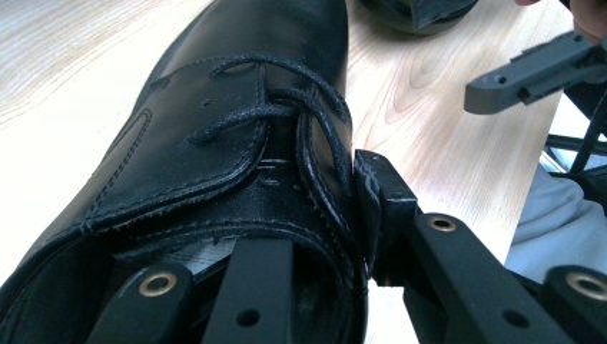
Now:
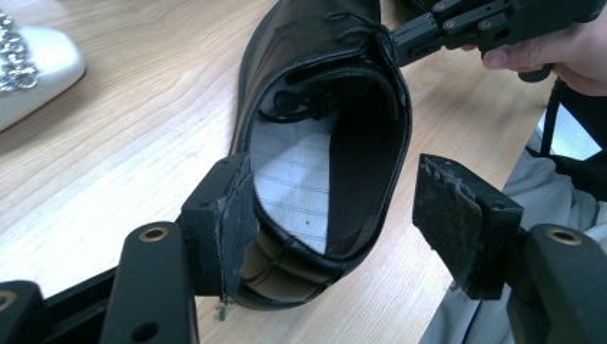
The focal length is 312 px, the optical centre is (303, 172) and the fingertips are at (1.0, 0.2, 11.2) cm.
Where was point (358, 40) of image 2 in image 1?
[250, 138]
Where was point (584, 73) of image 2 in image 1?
out of view
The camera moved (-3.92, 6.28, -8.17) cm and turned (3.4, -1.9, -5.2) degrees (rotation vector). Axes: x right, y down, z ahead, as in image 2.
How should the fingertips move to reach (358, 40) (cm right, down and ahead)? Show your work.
In image 1: (250, 138)
Lens distortion: small
Corrected for the turn = (250, 138) rotated by (-3.4, 1.9, 5.2) degrees = (263, 153)
Disparity in y = 153 − 40 = 113 px
Pixels from centre = 153 − 172 = -19 px
Depth = (focal length × move down − pixels from centre × move ahead) / disparity = (312 × 6.28 − (-19) × (-8.17)) / 113 = (1959.36 − 155.23) / 113 = 1804.13 / 113 = 16.0 cm
Right of the camera = (x − centre x) × depth / focal length = (358 − 303) × 16.0 / 312 = 2.8 cm
Down from the camera = (y − centre y) × depth / focal length = (40 − 172) × 16.0 / 312 = -6.8 cm
From the fingertips = (right, down, depth) − fingertips = (2.8, -6.8, 16.0) − (1.0, 0.2, 11.2) = (1.8, -7.0, 4.8) cm
If I closed now, would that point be between the fingertips? no
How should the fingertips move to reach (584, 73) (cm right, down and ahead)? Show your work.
In image 1: out of view, so can't triangulate
Depth ≈ 22.8 cm
Right of the camera ≈ 20.8 cm
Down from the camera ≈ -7.3 cm
From the fingertips = (right, down, depth) − fingertips = (20.8, -7.3, 22.8) − (1.0, 0.2, 11.2) = (19.8, -7.5, 11.6) cm
If I closed now, would that point be between the fingertips? no
